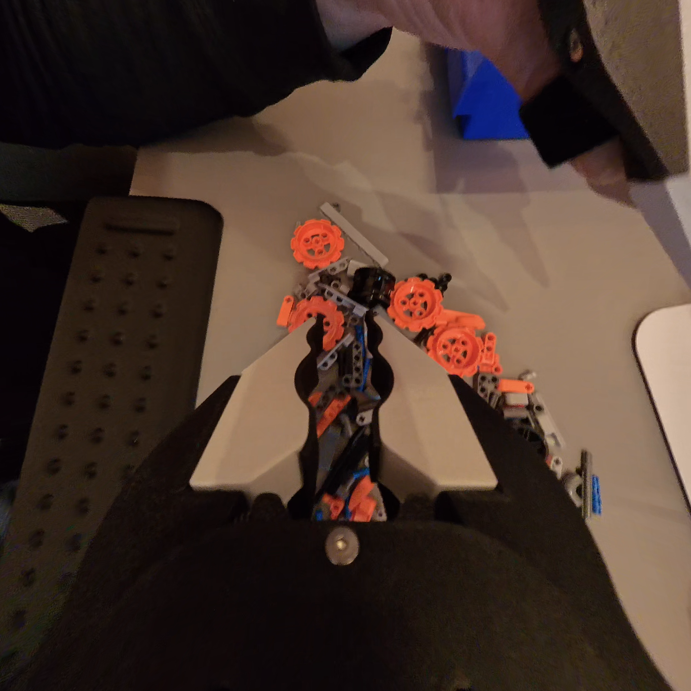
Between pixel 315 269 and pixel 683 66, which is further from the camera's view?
pixel 315 269

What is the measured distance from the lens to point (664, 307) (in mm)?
221

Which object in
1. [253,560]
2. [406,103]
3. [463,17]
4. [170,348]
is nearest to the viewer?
[253,560]

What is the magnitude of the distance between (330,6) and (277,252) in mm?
136

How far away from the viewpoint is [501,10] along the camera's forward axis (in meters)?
0.079

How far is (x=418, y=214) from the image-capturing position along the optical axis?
235 mm

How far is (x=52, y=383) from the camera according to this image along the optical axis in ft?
0.634

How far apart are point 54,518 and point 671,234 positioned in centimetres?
31.8

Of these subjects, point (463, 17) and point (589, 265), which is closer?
point (463, 17)

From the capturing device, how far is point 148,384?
0.194 m

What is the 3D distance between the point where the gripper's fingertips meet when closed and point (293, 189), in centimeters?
14.9

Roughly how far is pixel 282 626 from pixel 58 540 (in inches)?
9.05

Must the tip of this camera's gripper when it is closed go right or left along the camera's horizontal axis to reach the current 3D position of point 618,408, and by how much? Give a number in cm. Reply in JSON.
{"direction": "right", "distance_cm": 19.6}

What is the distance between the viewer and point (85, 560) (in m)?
0.051

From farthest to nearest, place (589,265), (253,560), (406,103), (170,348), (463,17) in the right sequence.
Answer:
(406,103)
(589,265)
(170,348)
(463,17)
(253,560)

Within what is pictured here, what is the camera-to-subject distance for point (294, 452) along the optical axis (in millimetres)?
69

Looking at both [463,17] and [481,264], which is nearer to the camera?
[463,17]

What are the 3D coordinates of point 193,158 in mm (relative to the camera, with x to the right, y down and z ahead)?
(-127, -157, 243)

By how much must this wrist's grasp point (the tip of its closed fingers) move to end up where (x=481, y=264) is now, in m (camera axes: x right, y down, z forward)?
(0.106, -0.049, 0.075)

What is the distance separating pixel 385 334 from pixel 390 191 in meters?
0.175

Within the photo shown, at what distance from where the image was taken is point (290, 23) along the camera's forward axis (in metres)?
0.134

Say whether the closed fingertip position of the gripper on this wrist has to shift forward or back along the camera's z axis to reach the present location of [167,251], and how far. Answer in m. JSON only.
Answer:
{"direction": "forward", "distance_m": 0.057}

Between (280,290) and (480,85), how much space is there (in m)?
0.195

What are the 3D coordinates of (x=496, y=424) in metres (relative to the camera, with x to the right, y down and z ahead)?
(0.040, 0.021, 0.077)

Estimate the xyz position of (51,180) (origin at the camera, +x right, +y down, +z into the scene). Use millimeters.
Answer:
(-333, -187, 328)

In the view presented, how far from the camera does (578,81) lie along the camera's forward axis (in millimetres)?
66
